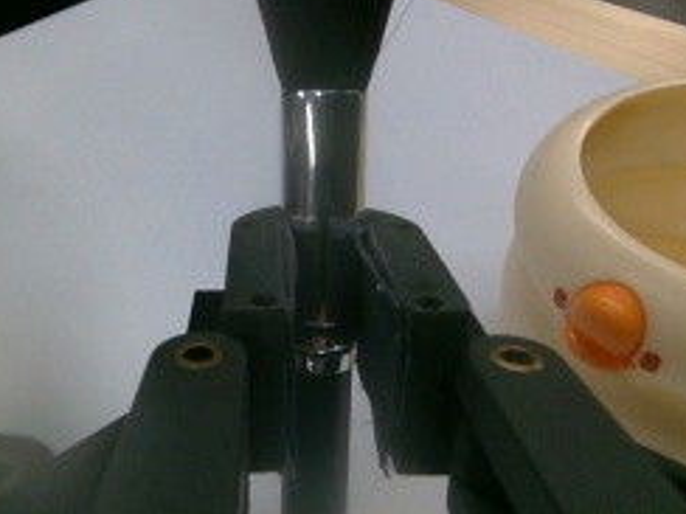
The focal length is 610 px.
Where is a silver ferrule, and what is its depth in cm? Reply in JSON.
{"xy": [321, 110], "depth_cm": 8.1}
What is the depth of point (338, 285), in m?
0.087
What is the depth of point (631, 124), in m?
0.174
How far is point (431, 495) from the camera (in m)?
0.197
